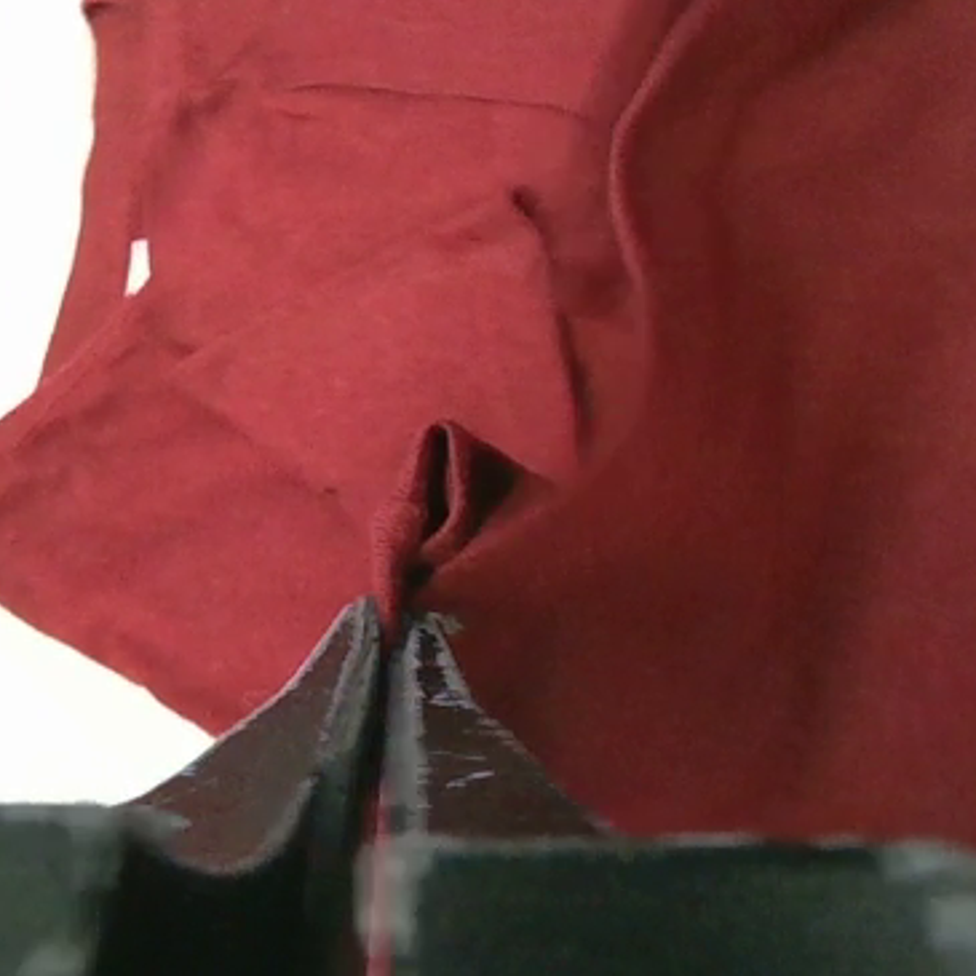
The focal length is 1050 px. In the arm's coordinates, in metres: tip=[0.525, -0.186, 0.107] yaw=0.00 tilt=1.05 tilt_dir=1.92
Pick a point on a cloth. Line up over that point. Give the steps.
Cloth: at (725, 284)
Where the gripper would land: (597, 623)
Gap right in the picture: about 0.029 m
Gap up in the picture: about 0.063 m
Picture right, in the arm's axes = (cos(yaw), sin(yaw)) = (cos(0.00), sin(0.00)) = (1.000, 0.000)
Picture up, in the arm's axes = (-sin(yaw), cos(yaw)) = (0.000, 1.000)
Move = gap right * picture right + gap up * picture up = 0.029 * (1.000, 0.000) + 0.063 * (0.000, 1.000) = (0.029, 0.063) m
Target = tip + move = (0.525, -0.186) + (0.029, 0.063) = (0.554, -0.123) m
Distance to move = sqrt(0.029^2 + 0.063^2) = 0.069 m
Lined up already (within 0.02 m)? 0.069 >= 0.02, so no
